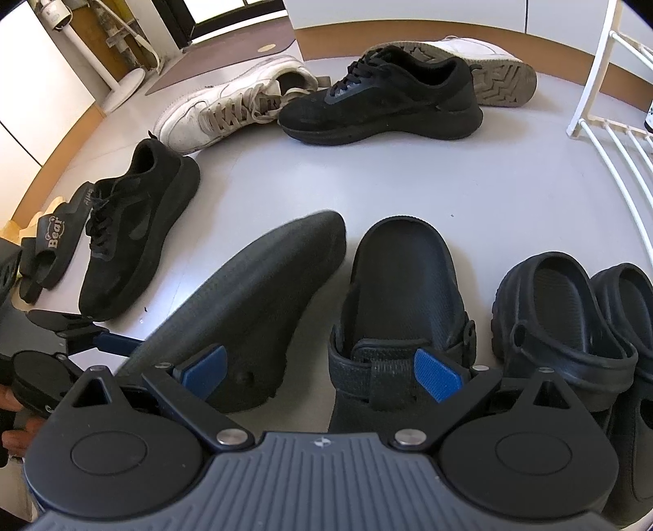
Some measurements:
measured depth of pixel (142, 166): 398 millimeters
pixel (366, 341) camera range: 175 millimeters
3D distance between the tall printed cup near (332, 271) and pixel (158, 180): tall printed cup not visible
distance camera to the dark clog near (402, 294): 260 millimeters
